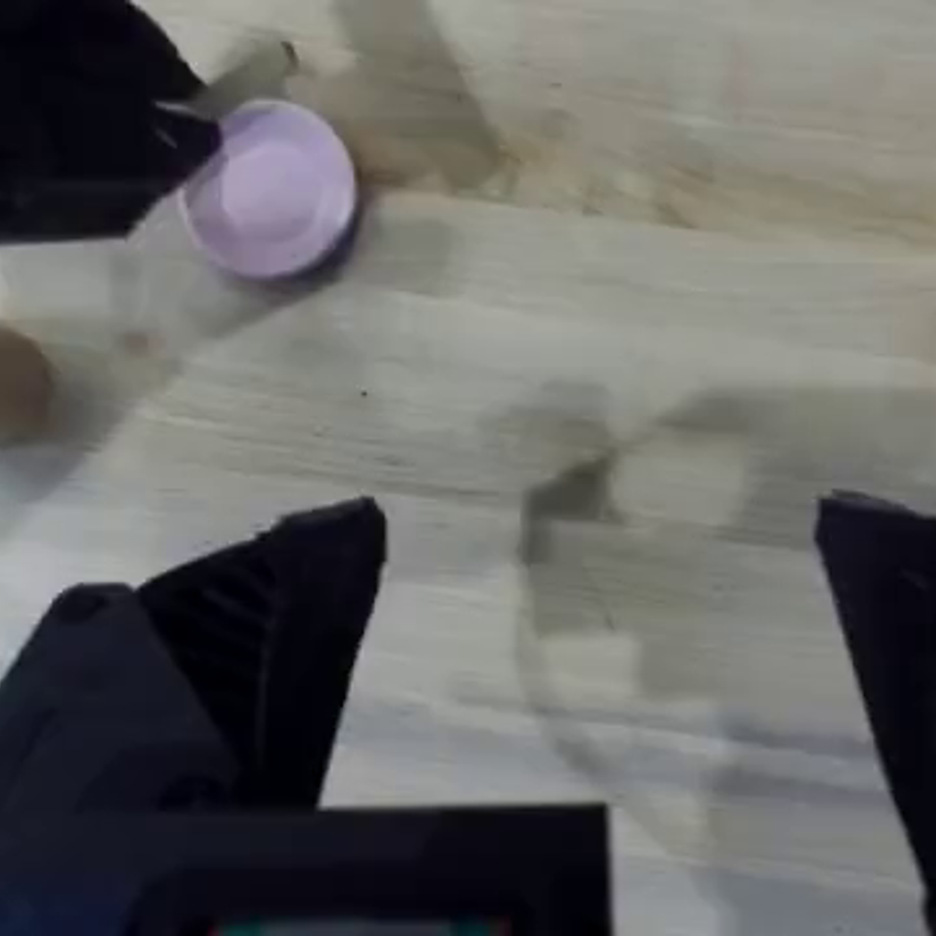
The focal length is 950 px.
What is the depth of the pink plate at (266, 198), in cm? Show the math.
Actual span ~ 7.9 cm
Edges: (229, 271), (318, 118)
Apparent span = sqrt((318 - 229)**2 + (271 - 118)**2) = 177 px
Distance = focal length * actual span / apparent span = 950 * 7.9 / 177 = 42.4 cm
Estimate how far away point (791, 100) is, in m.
0.428
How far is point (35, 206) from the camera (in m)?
0.267
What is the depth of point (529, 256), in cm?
43.1
